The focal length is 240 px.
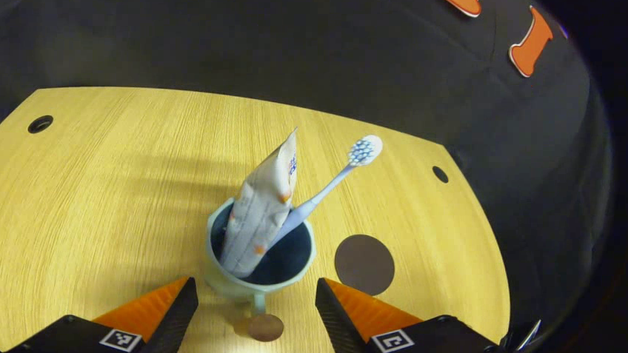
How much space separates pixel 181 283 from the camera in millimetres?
113

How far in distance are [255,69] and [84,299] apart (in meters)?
0.478

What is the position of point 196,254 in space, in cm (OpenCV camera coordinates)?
(-12.7, 10.1, 22.7)

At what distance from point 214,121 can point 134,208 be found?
8.99 inches

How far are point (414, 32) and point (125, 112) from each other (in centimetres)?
56.6

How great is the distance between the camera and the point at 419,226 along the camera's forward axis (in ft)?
1.394

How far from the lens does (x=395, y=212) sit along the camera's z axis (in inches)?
16.56

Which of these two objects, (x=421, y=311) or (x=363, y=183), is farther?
(x=363, y=183)

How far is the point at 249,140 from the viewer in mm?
385

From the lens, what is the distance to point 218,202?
28.6 cm

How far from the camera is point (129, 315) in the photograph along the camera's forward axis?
67 millimetres

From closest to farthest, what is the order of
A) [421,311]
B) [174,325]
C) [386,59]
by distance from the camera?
[174,325]
[421,311]
[386,59]

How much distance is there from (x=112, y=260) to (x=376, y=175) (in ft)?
1.507

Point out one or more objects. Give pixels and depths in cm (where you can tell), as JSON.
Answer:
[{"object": "round dark coaster", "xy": [363, 266], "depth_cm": 31.1}, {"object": "wooden desktop", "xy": [95, 203], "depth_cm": 19.7}, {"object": "toothpaste tube", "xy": [261, 211]}, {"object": "toothbrush", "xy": [329, 185]}, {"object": "mint-green cup", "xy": [265, 266]}]

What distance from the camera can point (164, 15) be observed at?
238 millimetres

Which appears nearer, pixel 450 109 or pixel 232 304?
pixel 232 304

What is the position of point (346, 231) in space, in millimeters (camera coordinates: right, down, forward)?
(51, 91, 342)

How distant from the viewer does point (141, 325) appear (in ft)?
0.206
